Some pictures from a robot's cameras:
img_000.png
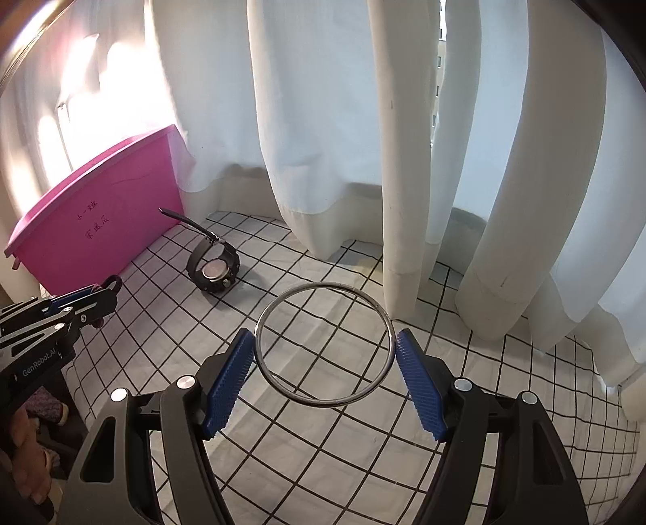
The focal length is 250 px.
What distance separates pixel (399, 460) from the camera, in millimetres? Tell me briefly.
The depth is 160 millimetres.
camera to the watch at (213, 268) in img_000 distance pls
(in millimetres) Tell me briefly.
296 millimetres or so.
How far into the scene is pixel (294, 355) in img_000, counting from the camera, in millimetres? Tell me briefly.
Estimated at 234 millimetres.
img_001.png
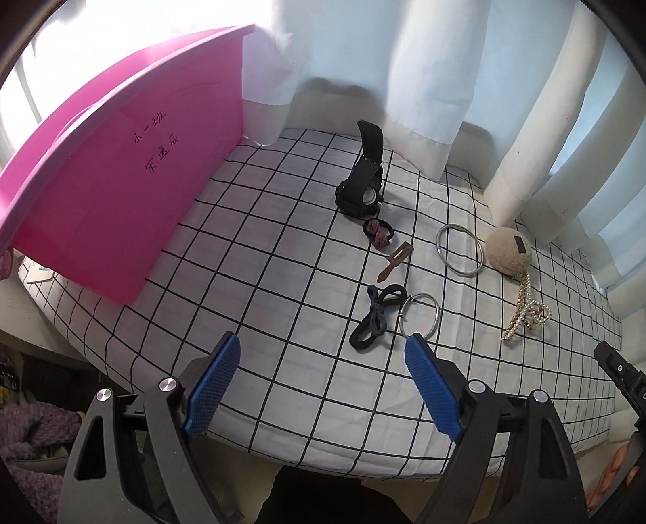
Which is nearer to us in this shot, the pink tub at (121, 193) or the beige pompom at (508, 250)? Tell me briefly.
It looks like the pink tub is nearer.
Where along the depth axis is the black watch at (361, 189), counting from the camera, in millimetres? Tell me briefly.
About 237 millimetres.
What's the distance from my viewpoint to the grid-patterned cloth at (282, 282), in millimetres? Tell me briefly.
The grid-patterned cloth at (282, 282) sits about 238 millimetres away.
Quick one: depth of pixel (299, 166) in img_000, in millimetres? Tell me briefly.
I'd estimate 248 millimetres.
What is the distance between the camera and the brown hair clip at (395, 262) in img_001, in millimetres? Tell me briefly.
Close to 256 millimetres.
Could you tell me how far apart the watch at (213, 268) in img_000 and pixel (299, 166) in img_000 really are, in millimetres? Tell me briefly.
164 millimetres
